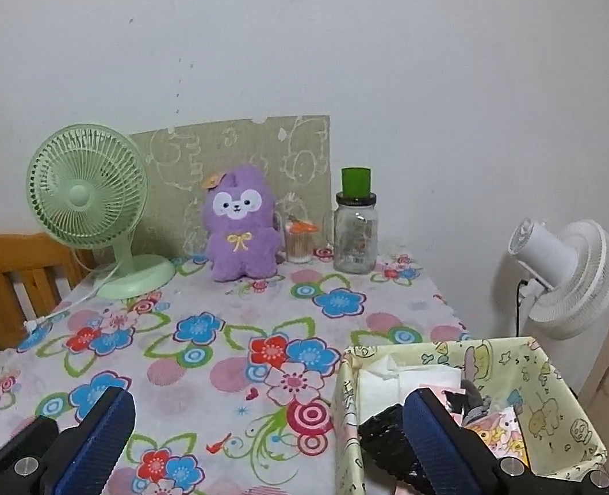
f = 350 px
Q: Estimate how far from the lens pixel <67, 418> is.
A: 12.2 inches.
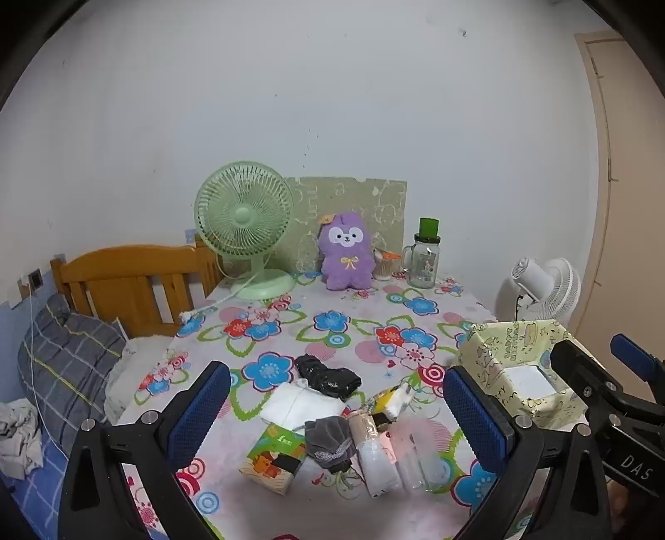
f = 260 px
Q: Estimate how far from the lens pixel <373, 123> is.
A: 24.3 inches.
